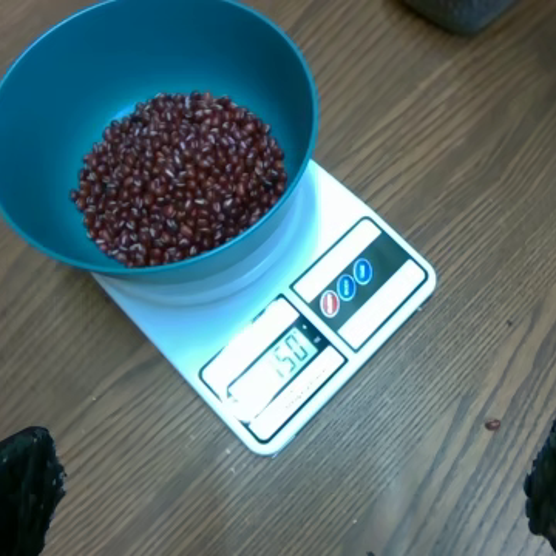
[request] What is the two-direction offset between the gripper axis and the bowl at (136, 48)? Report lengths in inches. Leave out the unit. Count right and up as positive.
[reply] [-4.0, 2.6]
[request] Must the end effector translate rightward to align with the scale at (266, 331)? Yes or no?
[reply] No.
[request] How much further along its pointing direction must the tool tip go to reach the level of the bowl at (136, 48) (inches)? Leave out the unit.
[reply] 10.1
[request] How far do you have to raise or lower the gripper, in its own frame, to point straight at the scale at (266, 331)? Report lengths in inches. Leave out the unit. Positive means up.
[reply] -3.3
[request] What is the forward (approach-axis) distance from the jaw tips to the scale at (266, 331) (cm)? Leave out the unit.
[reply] 17.9
